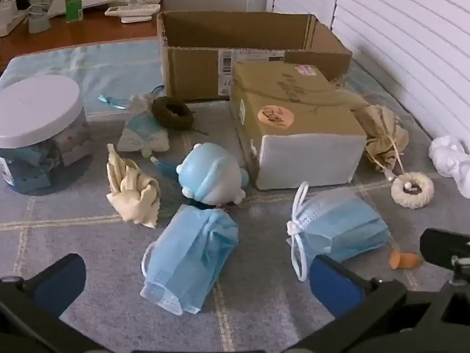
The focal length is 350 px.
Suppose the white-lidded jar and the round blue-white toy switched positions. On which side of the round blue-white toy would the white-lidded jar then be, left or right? Right
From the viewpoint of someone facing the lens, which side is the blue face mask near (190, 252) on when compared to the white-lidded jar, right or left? Left
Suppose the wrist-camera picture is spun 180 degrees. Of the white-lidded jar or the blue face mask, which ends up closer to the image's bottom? The white-lidded jar
